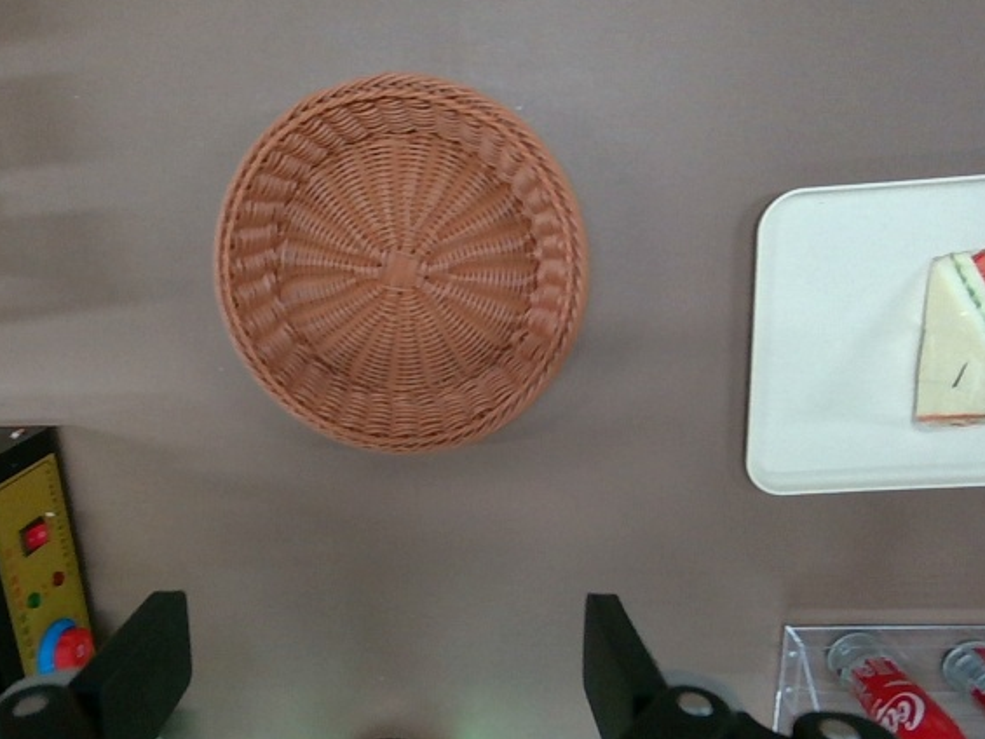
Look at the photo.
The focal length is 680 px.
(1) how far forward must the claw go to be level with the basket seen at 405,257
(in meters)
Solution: 0.419
